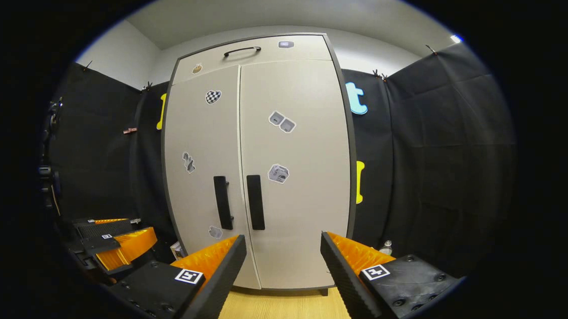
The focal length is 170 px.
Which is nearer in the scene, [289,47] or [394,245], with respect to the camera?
[289,47]

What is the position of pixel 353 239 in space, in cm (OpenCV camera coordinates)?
(51.7, 66.5, 97.4)

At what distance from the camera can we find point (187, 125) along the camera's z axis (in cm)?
38.3

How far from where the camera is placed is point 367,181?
98.1cm

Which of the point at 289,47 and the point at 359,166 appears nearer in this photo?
the point at 289,47

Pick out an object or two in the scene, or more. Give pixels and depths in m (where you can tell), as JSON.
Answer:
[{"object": "small bottle", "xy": [387, 247], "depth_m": 0.491}, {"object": "light wooden floor", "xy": [267, 316]}, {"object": "tall beige shoe cabinet", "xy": [298, 206], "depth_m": 0.367}]

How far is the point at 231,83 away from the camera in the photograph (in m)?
0.374

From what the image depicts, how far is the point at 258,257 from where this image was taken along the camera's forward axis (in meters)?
0.377

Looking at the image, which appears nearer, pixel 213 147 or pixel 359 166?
pixel 213 147

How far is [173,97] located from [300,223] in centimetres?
55.9

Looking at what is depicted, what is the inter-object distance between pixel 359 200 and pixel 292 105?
905 millimetres

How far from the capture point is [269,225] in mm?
370

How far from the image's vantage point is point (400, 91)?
0.849 metres

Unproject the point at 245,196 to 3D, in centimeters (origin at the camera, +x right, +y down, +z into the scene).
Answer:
(-9.3, 10.2, 37.4)

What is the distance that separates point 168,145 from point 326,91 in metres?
0.476

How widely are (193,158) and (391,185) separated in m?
1.209

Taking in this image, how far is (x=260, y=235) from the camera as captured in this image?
0.373m

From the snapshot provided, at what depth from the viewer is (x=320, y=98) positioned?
1.200ft
